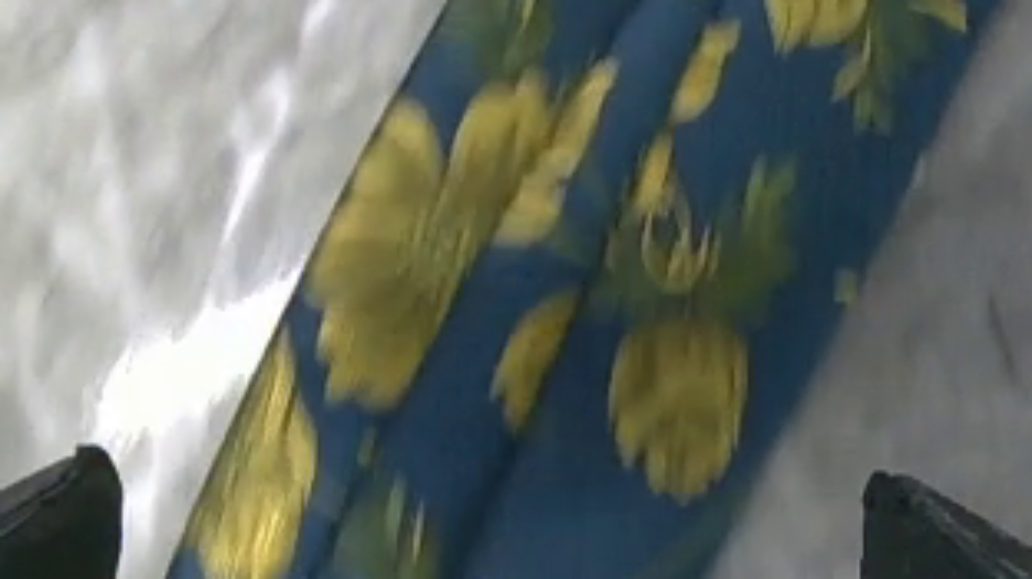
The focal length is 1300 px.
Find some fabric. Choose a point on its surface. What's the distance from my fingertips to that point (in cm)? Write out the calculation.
Where the fingertips would meet: pixel (486, 497), depth ≈ 14.9 cm
Fabric: pixel (633, 177), depth ≈ 18.0 cm
Ahead = object depth − fingertip depth = 18.0 − 14.9 = 3.1 cm
Right of the fingertips ≈ 1.9 cm
Down from the fingertips ≈ -4.1 cm
Straight-line distance = √(ahead² + right² + down²) = √(3.1² + 1.9² + (-4.1)²) = 5.5 cm
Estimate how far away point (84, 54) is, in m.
0.199
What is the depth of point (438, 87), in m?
0.187
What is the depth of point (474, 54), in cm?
18.6
